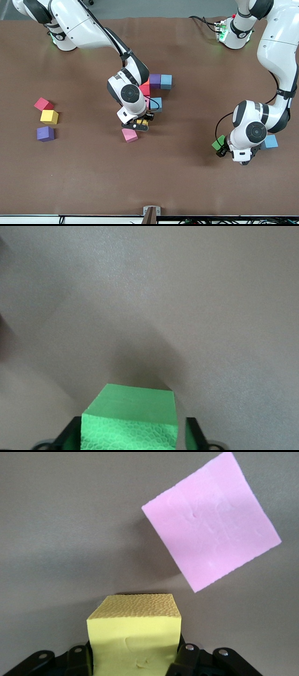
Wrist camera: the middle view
**Do you know how far the fingertips are from the green block at <129, 437>?**
1.5 inches

